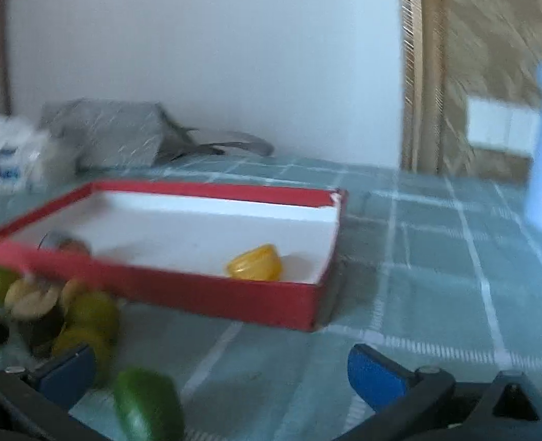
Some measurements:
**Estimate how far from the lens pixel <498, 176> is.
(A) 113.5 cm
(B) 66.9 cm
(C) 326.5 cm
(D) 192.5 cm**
B

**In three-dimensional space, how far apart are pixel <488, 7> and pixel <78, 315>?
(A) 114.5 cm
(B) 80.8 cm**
B

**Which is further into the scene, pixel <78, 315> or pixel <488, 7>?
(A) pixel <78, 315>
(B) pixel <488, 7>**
B

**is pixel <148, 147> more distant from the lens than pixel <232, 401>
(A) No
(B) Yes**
B

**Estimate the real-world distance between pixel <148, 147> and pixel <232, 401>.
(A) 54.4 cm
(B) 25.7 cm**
A

